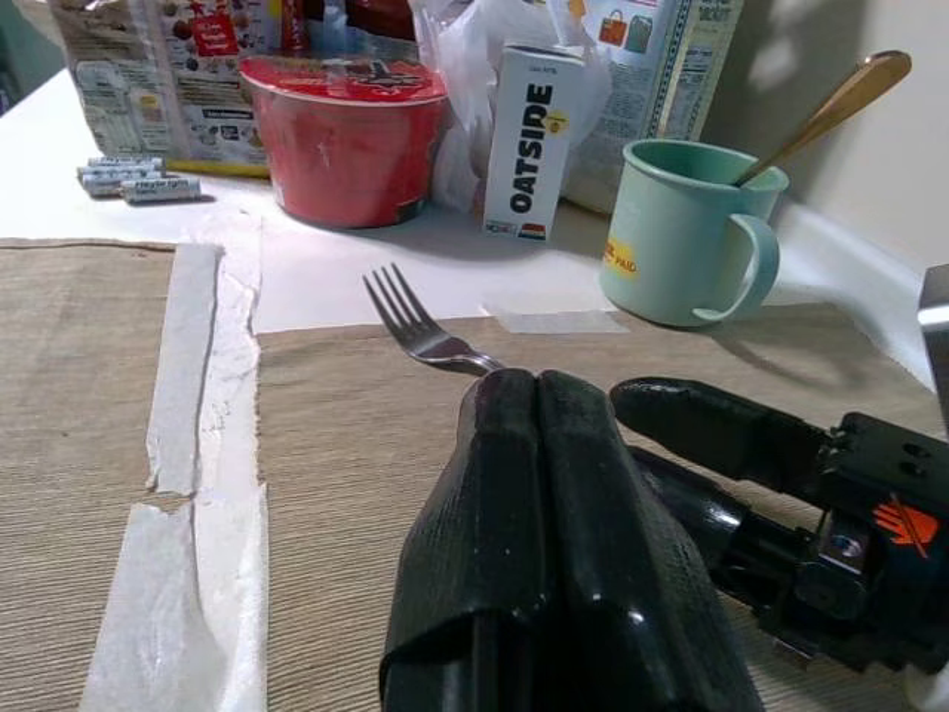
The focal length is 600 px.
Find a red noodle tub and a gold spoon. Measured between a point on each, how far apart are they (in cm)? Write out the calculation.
Red noodle tub: pixel (350, 126), depth ≈ 35.2 cm
Gold spoon: pixel (881, 70), depth ≈ 20.5 cm
Offset across the image ≈ 21.8 cm
Depth offset = 35.2 − 20.5 = 14.7 cm
Distance = √(offset across the image² + depth offset²) = √(21.8² + 14.7²) = 26.3 cm
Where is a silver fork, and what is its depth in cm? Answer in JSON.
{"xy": [423, 340], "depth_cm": 30.2}
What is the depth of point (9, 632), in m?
0.17
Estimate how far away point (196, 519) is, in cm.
20.5
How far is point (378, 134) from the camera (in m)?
0.36
